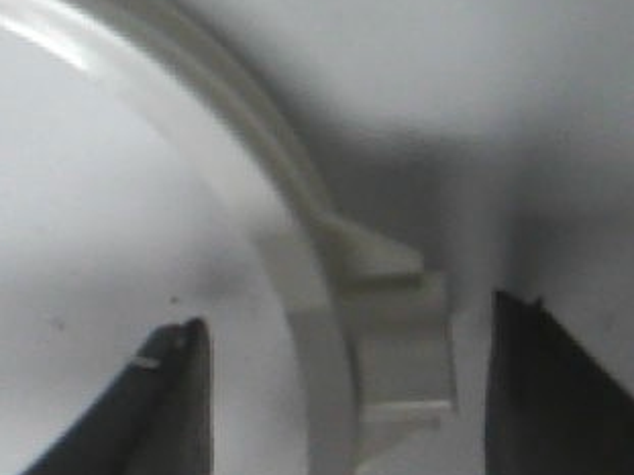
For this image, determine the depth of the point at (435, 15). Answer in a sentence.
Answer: Along the camera's viewing axis, the point at (435, 15) is 11.8 centimetres out.
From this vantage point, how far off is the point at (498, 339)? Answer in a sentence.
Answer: Seen from the camera, the point at (498, 339) lies at a depth of 11.4 centimetres.
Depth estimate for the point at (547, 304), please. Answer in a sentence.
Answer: The point at (547, 304) has a depth from the camera of 13.3 centimetres.
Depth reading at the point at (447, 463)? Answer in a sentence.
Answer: Judging by eye, the point at (447, 463) is 14.4 centimetres from the camera.
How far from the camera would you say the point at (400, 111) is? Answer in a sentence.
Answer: Along the camera's viewing axis, the point at (400, 111) is 12.4 centimetres out.
